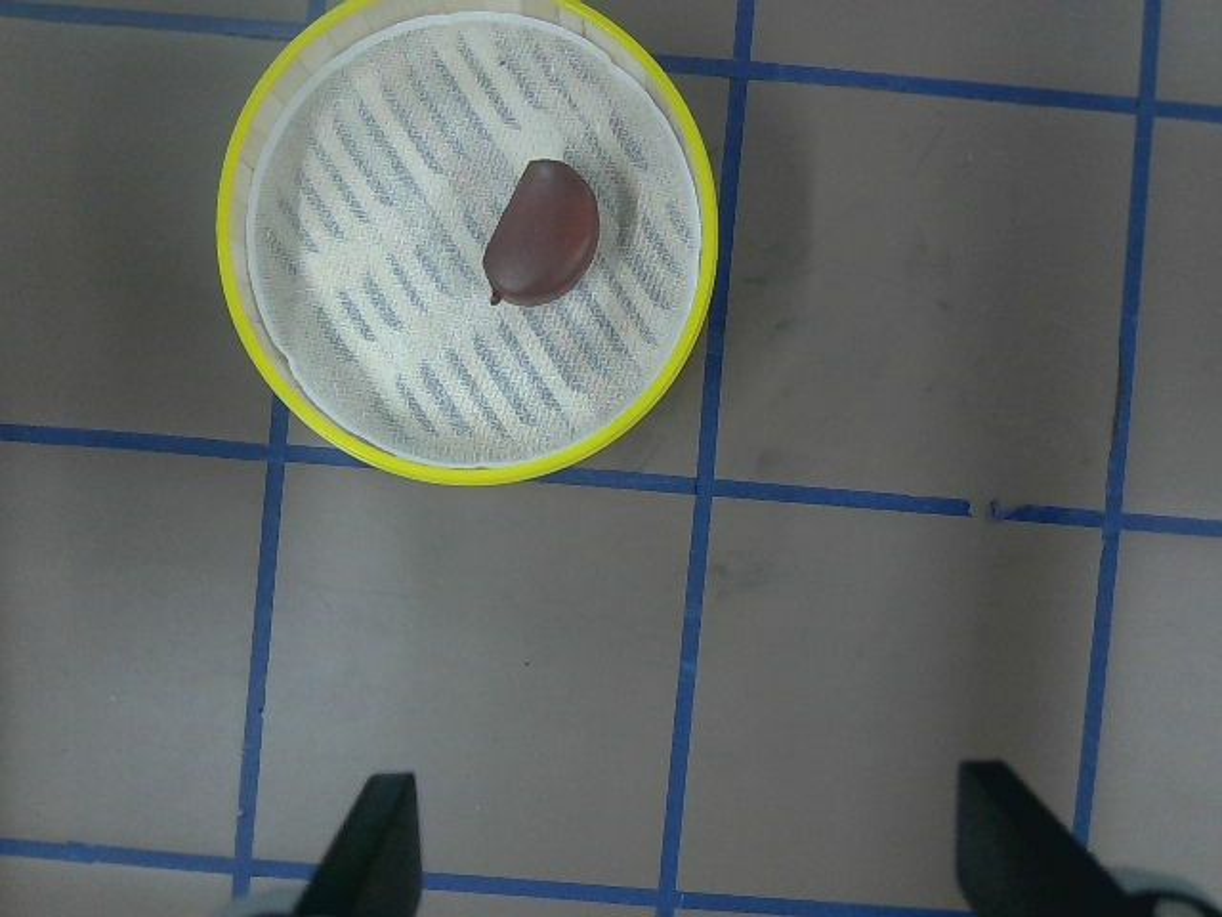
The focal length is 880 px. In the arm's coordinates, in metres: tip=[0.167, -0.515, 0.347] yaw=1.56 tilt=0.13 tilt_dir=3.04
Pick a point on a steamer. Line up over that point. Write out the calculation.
Steamer: at (251, 287)
Where the gripper would land: (632, 582)
Offset right in the picture ≈ -0.176 m
Offset up in the picture ≈ 0.149 m
Picture right, in the arm's axes = (cos(yaw), sin(yaw)) = (cos(1.56), sin(1.56)) = (0.011, 1.000)
Picture up, in the arm's axes = (-sin(yaw), cos(yaw)) = (-1.000, 0.011)
Move = offset right × picture right + offset up × picture up = -0.176 × (0.011, 1.000) + 0.149 × (-1.000, 0.011) = (-0.151, -0.174) m
New position = tip + move = (0.167, -0.515) + (-0.151, -0.174) = (0.016, -0.689) m
Length of the move = √((-0.151)² + (-0.174)²) = 0.230 m
Already lined up (within 0.02 m)? 0.230 ≥ 0.02, so no
